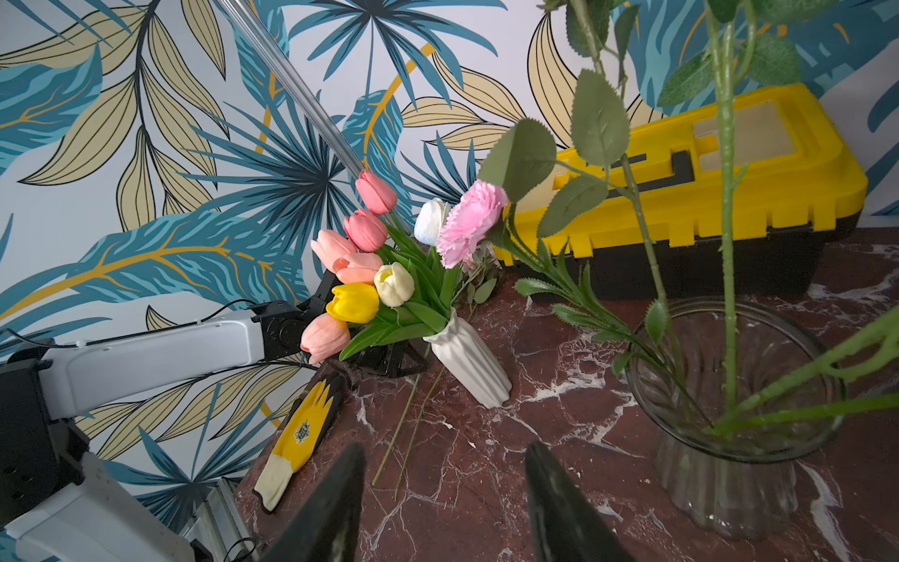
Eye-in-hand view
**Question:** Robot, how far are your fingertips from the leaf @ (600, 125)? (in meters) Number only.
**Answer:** 0.18

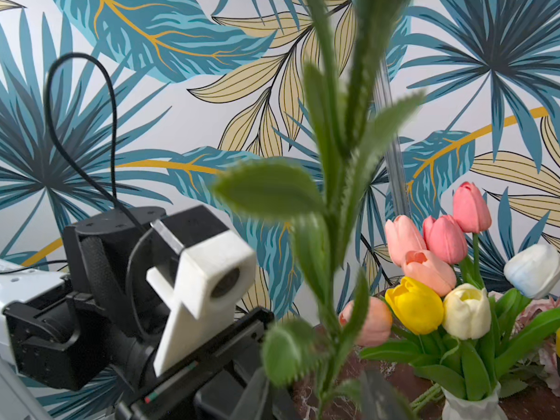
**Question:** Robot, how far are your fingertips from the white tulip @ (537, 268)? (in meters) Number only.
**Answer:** 0.23

